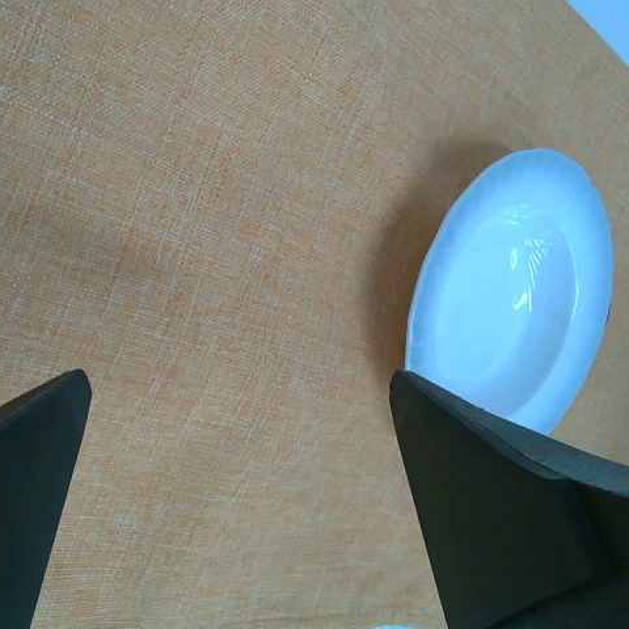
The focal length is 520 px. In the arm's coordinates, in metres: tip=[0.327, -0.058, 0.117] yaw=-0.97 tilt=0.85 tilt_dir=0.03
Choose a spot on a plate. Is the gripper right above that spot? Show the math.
Plate: pixel (509, 313)
Where the gripper would land: (127, 324)
Offset right in the image ≈ 0.268 m
Offset up in the image ≈ -0.018 m, ignoring height (the point only appears above the landing spot because of the viewpoint)
Image right, in the arm's axes = (cos(yaw), sin(yaw)) = (cos(-0.97), sin(-0.97)) = (0.565, -0.825)
Image up, in the arm's axes = (-sin(yaw), cos(yaw)) = (0.825, 0.565)
Move = offset right * image right + offset up * image up = 0.268 * (0.565, -0.825) + (-0.018) * (0.825, 0.565) = (0.137, -0.231) m
Target = tip + move = (0.327, -0.058) + (0.137, -0.231) = (0.464, -0.289) m
Length of the move = sqrt(0.137^2 + (-0.231)^2) = 0.269 m
Lined up (within 0.02 m)? 0.269 >= 0.02, so no
